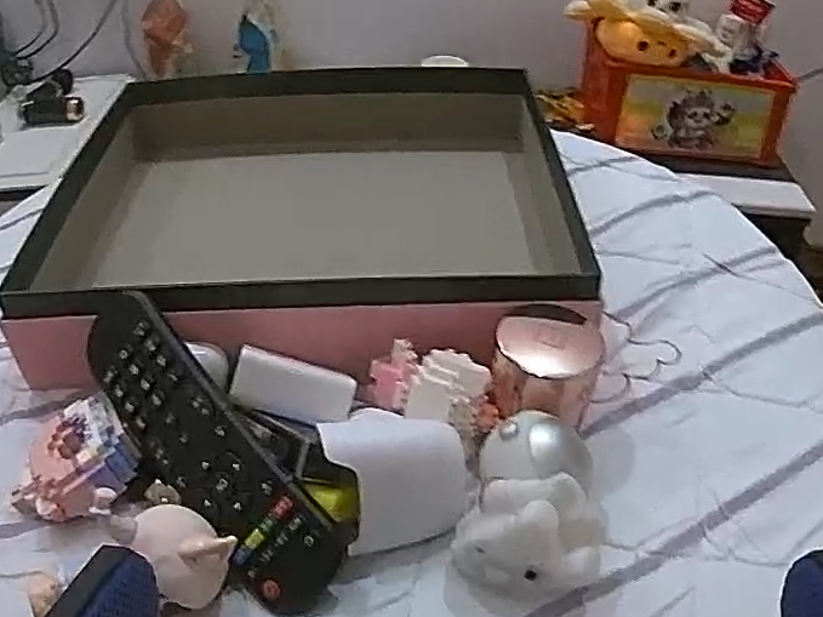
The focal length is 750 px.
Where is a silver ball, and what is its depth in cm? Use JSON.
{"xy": [529, 446], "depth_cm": 27.5}
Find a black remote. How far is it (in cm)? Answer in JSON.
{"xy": [192, 441], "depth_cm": 27.5}
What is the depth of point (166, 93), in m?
0.469
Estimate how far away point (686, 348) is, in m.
0.373
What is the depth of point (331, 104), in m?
0.488
